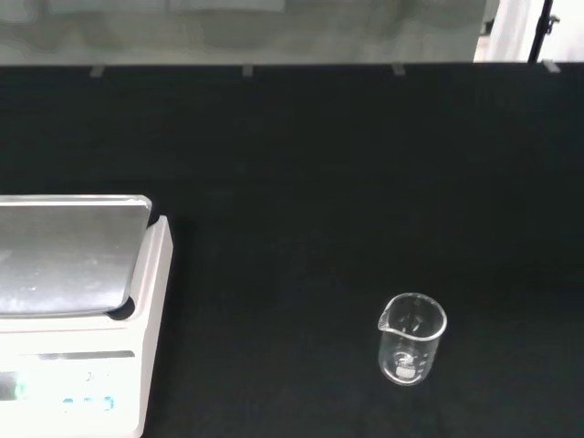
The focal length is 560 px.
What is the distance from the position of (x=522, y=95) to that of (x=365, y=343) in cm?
58.7

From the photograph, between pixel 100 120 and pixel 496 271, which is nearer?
pixel 496 271

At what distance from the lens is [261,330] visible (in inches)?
22.54

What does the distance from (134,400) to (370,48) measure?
857 mm

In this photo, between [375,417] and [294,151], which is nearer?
[375,417]

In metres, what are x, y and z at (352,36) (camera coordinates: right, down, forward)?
(0.114, -0.361, 1.098)

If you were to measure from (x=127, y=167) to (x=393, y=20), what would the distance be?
0.611 meters

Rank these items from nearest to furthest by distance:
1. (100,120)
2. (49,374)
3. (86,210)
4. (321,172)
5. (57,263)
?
(49,374), (57,263), (86,210), (321,172), (100,120)

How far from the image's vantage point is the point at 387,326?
49.8 centimetres

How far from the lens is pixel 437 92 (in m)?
0.940

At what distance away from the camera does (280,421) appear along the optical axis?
1.642ft

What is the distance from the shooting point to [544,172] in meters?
0.780

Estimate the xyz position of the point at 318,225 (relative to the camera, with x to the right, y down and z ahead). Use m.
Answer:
(0.030, 0.007, 0.691)

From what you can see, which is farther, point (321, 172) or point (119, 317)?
point (321, 172)

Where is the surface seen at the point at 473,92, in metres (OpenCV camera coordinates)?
(0.299, -0.214, 0.940)

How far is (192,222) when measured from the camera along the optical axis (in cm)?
69.1

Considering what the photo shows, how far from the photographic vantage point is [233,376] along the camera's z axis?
1.747ft

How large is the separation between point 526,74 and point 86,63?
2.698 feet

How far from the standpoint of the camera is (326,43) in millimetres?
1105

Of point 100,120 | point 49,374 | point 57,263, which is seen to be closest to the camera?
point 49,374

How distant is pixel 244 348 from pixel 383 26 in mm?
768

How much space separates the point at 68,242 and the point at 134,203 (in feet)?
0.260

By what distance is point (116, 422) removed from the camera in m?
0.470
